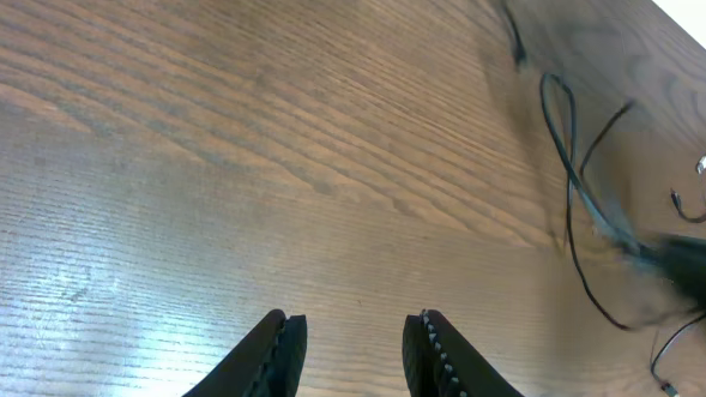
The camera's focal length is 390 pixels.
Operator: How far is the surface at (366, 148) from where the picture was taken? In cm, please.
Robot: 35 centimetres.
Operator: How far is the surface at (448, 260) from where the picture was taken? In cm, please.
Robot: 41 centimetres.
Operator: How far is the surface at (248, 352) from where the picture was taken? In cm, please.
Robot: 7 centimetres.
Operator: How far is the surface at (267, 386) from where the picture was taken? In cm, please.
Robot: 7 centimetres.
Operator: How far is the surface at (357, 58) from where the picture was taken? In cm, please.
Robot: 33 centimetres.
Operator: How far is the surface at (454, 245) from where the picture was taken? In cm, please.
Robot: 41 centimetres.
